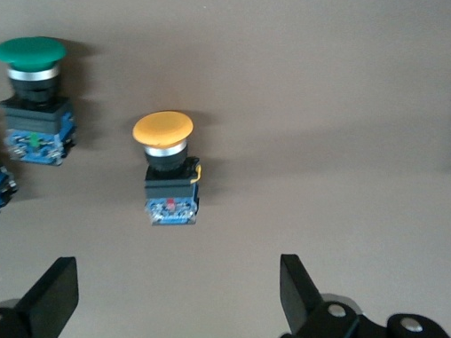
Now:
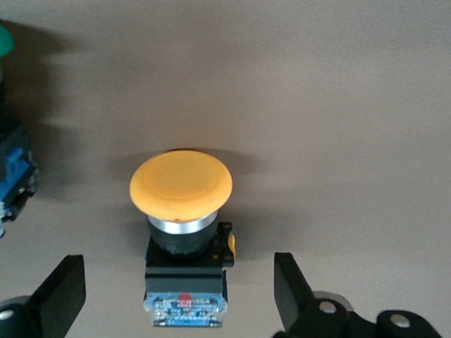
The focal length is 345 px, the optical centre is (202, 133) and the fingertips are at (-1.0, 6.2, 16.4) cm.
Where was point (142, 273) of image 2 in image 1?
[143, 188]
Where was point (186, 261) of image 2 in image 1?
[168, 177]
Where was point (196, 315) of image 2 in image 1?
[178, 215]
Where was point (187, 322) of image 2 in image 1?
[173, 221]
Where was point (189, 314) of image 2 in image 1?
[174, 214]
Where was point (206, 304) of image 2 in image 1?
[183, 206]
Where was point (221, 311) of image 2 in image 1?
[195, 214]
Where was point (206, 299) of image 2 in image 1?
[183, 202]
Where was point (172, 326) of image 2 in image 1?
[164, 224]
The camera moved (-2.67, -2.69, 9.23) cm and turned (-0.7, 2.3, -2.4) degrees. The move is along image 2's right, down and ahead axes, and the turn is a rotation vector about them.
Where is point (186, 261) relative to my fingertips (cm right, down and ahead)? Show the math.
Same point in image 1: (168, 177)
Lens distortion: small
With the camera's turn undone = (168, 177) rotated by (0.7, -2.3, 2.4) degrees = (152, 171)
Parallax in y = 171 - 261 = -90 px
Pixels from centre = 171 - 133 = 38 px
Depth = (focal length × move down - pixels from centre × move ahead) / parallax = (345 × (-2.69) - 38 × 9.23) / (-90) = (-928.05 - 350.74) / (-90) = -1278.79 / (-90) = 14.2 cm
Right of the camera = (x - centre x) × depth / focal length = (186 - 202) × 14.2 / 345 = -0.7 cm
Down from the camera = (y - centre y) × depth / focal length = (261 - 133) × 14.2 / 345 = 5.3 cm
Offset = (right, down, depth) - fingertips = (-0.7, 5.3, 14.2) - (-1.0, 6.2, 16.4) = (0.3, -0.9, -2.2) cm
Between the fingers? maybe
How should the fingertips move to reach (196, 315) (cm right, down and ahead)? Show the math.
Same point in image 1: (178, 215)
Lens distortion: small
With the camera's turn undone = (178, 215) rotated by (0.7, -2.3, 2.4) degrees = (161, 209)
Parallax in y = 209 - 315 = -106 px
Pixels from centre = 209 - 133 = 76 px
Depth = (focal length × move down - pixels from centre × move ahead) / parallax = (345 × (-2.69) - 76 × 9.23) / (-106) = (-928.05 - 701.48) / (-106) = -1629.53 / (-106) = 15.4 cm
Right of the camera = (x - centre x) × depth / focal length = (196 - 202) × 15.4 / 345 = -0.3 cm
Down from the camera = (y - centre y) × depth / focal length = (315 - 133) × 15.4 / 345 = 8.1 cm
Offset = (right, down, depth) - fingertips = (-0.3, 8.1, 15.4) - (-1.0, 6.2, 16.4) = (0.7, 1.9, -1.0) cm
Between the fingers? no
